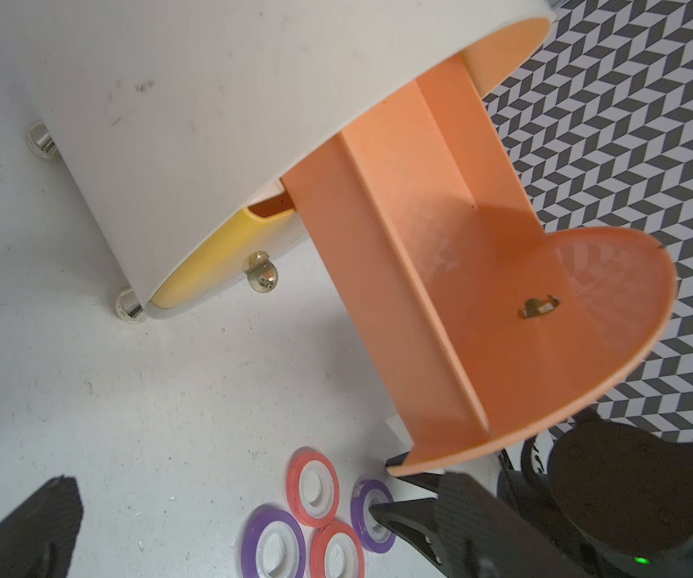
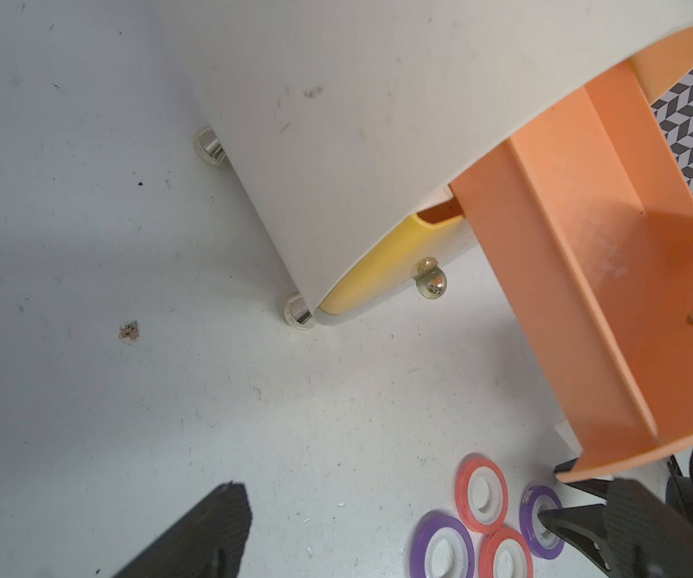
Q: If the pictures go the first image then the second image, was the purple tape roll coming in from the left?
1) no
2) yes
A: 2
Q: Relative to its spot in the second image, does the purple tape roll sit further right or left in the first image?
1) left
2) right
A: 1
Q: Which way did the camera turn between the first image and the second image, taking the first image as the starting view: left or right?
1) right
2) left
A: 2
